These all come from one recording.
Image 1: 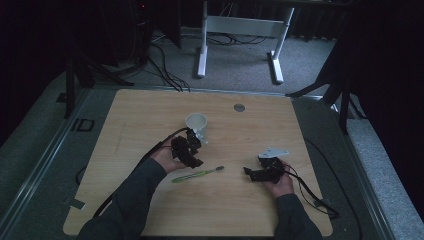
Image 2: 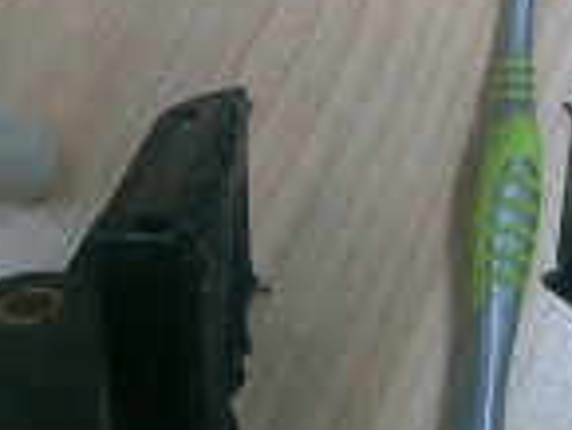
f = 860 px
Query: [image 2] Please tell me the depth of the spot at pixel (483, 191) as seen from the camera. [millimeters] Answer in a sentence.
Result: Relative to the camera, the spot at pixel (483, 191) sits at a depth of 164mm.
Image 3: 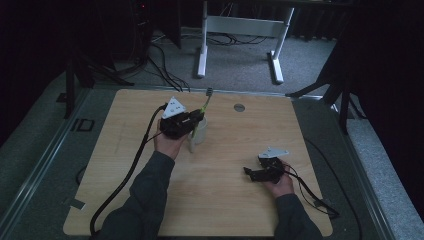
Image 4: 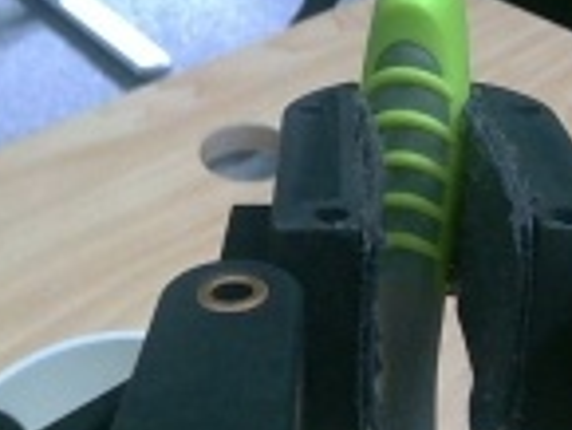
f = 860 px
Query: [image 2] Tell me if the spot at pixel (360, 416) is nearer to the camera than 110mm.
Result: no
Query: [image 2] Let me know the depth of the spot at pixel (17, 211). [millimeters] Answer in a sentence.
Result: The spot at pixel (17, 211) is at a depth of 180mm.
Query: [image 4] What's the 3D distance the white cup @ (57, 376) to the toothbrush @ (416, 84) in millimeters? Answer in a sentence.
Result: From the white cup @ (57, 376) to the toothbrush @ (416, 84) it is 151mm.
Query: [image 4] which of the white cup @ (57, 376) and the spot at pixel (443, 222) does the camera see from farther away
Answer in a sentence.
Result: Between the white cup @ (57, 376) and the spot at pixel (443, 222), the greater distance from the camera belongs to the white cup @ (57, 376).
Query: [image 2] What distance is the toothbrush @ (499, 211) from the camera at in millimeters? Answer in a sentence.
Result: The distance between the lens and the toothbrush @ (499, 211) is 162mm.
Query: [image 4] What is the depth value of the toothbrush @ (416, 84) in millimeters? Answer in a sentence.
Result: The distance between the camera and the toothbrush @ (416, 84) comes out to 95mm.
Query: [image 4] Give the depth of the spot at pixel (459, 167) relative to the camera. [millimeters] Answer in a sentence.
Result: The camera depth at the spot at pixel (459, 167) is 96mm.
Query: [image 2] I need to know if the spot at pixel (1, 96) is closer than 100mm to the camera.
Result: no
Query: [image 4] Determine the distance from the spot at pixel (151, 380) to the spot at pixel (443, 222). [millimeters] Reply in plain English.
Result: Straight-line distance, the spot at pixel (151, 380) to the spot at pixel (443, 222): 43mm.
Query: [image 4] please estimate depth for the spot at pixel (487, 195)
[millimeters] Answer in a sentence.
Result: The estimated depth of the spot at pixel (487, 195) from the camera is 88mm.
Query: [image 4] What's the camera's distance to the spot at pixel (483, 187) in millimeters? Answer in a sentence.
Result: The picture puts the spot at pixel (483, 187) at a depth of 89mm.
